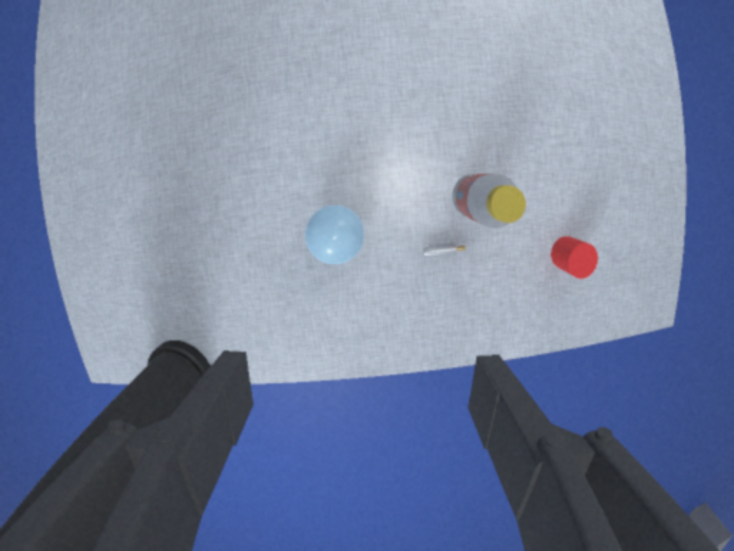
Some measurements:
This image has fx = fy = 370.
camera-to-plug at x=443, y=250 distance	37.4 cm
depth reading for the ball at x=334, y=234	32.5 cm
the plug at x=443, y=250 to the cylinder at x=574, y=256 dist	13.8 cm
the surface at x=716, y=462 ↔ the surface at x=0, y=360 distance	420.9 cm
the bottle at x=489, y=200 depth	27.9 cm
the cylinder at x=574, y=256/the surface at x=0, y=360 farther from lens	the surface at x=0, y=360
the surface at x=264, y=388 depth value	120.0 cm
farther target (the surface at x=109, y=269, the surface at x=245, y=462)	the surface at x=245, y=462
